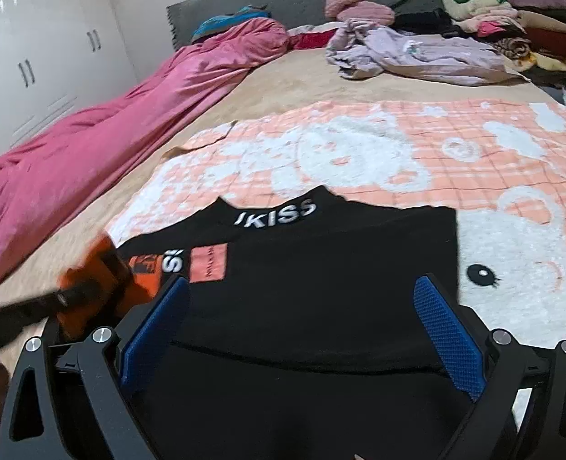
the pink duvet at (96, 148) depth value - 58.7 centimetres.
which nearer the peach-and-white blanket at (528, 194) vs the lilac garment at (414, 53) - The peach-and-white blanket.
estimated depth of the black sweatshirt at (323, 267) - 25.7 centimetres.
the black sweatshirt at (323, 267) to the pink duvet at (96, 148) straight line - 66.2 centimetres.
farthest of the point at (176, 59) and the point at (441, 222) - The point at (176, 59).
